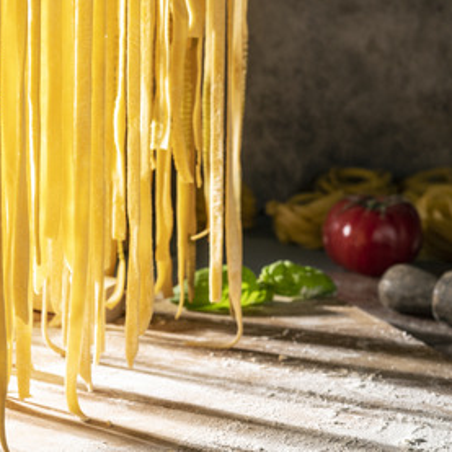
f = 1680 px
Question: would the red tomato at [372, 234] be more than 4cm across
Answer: yes

